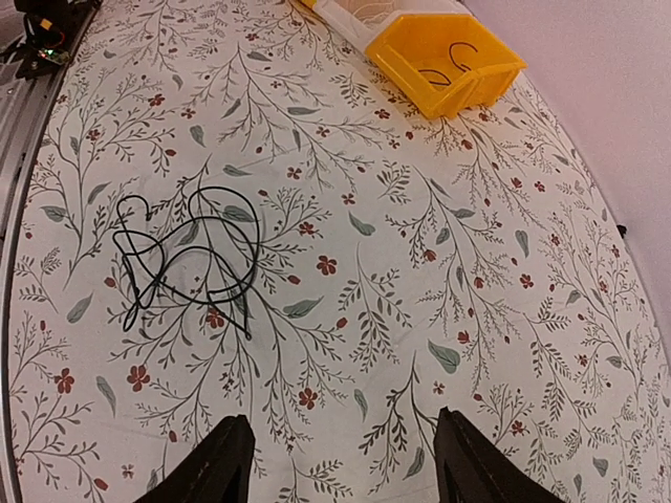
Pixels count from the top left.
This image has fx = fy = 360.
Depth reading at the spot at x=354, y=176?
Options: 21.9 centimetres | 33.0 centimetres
33.0 centimetres
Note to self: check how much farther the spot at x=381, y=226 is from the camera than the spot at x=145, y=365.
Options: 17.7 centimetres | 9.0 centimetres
9.0 centimetres
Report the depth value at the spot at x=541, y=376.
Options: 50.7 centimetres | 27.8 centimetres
27.8 centimetres
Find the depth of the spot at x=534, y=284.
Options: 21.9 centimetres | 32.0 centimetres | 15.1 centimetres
32.0 centimetres
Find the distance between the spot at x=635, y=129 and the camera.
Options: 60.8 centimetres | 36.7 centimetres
36.7 centimetres
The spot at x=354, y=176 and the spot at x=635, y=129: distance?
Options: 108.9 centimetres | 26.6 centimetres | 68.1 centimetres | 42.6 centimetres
42.6 centimetres
